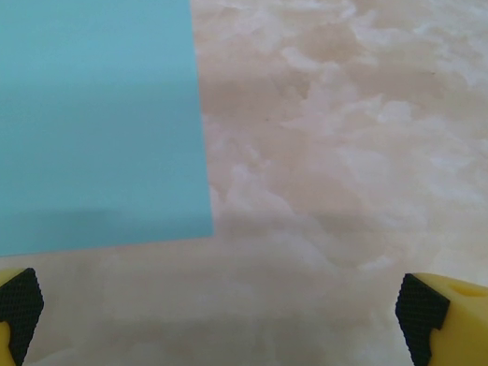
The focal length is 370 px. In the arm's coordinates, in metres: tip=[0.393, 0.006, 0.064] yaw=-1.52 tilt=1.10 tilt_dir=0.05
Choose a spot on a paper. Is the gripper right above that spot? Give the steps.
Paper: pixel (63, 129)
Spot straight below the gripper: (216, 332)
Offset right in the image ≈ -0.081 m
Offset up in the image ≈ 0.095 m
Image right, in the arm's axes = (cos(yaw), sin(yaw)) = (cos(-1.52), sin(-1.52)) = (0.051, -0.999)
Image up, in the arm's axes = (-sin(yaw), cos(yaw)) = (0.999, 0.051)
Move = offset right × image right + offset up × image up = -0.081 × (0.051, -0.999) + 0.095 × (0.999, 0.051) = (0.091, 0.086) m
Goal = tip + move = (0.393, 0.006) + (0.091, 0.086) = (0.484, 0.092) m
Distance to move = √(0.091² + 0.086²) = 0.125 m
Lined up (within 0.02 m)? 0.125 ≥ 0.02, so no
